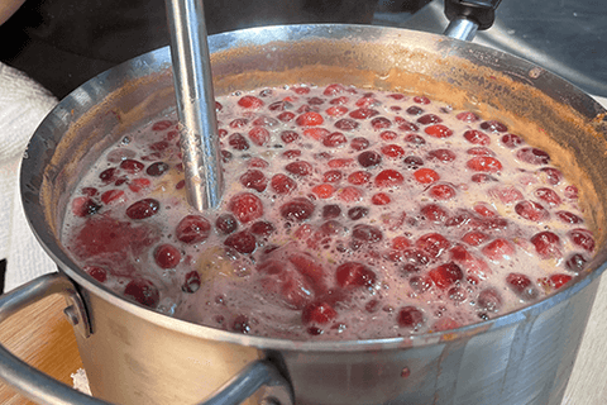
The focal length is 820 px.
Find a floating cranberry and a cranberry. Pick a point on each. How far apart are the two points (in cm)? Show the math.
Floating cranberry: at (533, 156), depth ~ 45.6 cm
Cranberry: at (354, 275), depth ~ 37.0 cm
Offset across the image ~ 12.0 cm
Depth offset = 45.6 - 37.0 = 8.6 cm
Total distance = sqrt(offset across the image**2 + depth offset**2) = sqrt(12.0**2 + 8.6**2) = 14.8 cm
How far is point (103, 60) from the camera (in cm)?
55.7
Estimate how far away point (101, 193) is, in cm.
42.7
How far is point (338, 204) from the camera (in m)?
0.423
